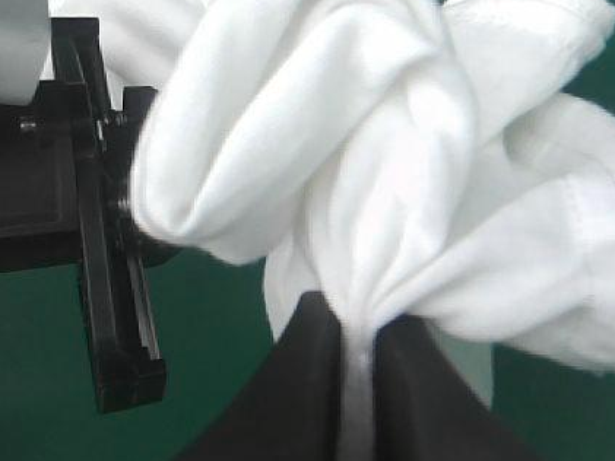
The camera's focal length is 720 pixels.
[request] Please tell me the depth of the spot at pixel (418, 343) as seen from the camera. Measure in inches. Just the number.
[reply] 3.9
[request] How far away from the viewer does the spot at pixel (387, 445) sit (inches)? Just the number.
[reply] 3.1
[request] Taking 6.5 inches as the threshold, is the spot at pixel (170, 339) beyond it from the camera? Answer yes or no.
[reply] yes
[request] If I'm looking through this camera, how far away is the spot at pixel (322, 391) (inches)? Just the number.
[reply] 3.5
